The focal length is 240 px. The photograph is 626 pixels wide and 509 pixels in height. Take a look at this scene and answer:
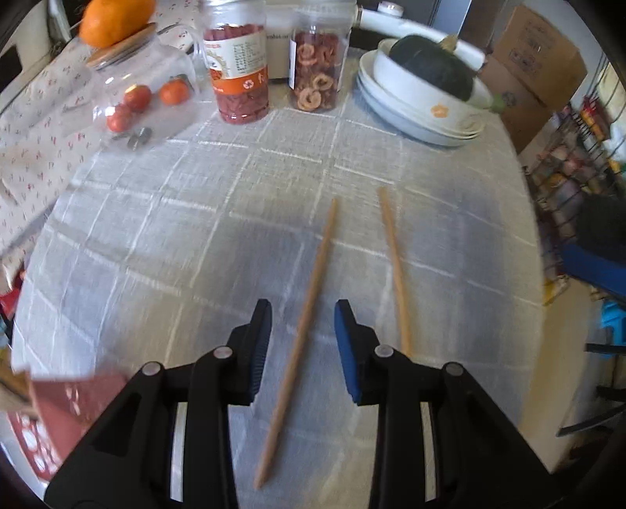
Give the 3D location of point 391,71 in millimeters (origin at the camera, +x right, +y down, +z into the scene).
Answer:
(89, -175, 179)

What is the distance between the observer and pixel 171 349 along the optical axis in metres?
0.145

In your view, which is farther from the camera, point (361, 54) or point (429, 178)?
point (361, 54)

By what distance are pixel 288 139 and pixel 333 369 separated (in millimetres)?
204

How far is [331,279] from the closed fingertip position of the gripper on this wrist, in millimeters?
49

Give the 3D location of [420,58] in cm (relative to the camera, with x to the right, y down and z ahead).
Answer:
(11.2, -17.9, 15.4)

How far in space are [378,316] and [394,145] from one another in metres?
0.177

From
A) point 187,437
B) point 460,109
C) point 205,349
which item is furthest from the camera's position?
point 460,109

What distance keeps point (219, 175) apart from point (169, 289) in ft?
0.349

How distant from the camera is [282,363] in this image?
149mm

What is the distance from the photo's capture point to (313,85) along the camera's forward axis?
0.682 feet

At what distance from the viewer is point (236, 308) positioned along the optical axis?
160 millimetres

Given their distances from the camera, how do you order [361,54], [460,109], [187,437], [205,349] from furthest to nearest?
[361,54] > [460,109] > [205,349] > [187,437]

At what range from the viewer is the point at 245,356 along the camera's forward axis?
78mm

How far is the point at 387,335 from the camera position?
0.159 meters

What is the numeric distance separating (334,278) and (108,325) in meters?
0.191

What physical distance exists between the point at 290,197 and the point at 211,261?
0.081m

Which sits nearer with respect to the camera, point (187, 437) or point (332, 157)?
point (187, 437)

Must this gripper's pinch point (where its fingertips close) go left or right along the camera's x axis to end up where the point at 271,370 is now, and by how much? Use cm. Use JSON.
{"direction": "left", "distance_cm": 2.1}

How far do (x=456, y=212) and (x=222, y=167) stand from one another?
0.229 meters

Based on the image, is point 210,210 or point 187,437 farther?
point 210,210

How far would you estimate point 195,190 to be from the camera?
19.3 centimetres

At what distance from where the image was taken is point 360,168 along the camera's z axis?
211mm

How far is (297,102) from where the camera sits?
0.767 ft

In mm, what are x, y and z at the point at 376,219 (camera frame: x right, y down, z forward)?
(62, -23, 193)

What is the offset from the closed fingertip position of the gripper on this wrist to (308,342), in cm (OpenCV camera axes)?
(0.5, 3.0, 2.5)

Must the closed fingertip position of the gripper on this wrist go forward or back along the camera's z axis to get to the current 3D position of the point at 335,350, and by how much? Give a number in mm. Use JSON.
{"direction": "forward", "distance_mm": 23}
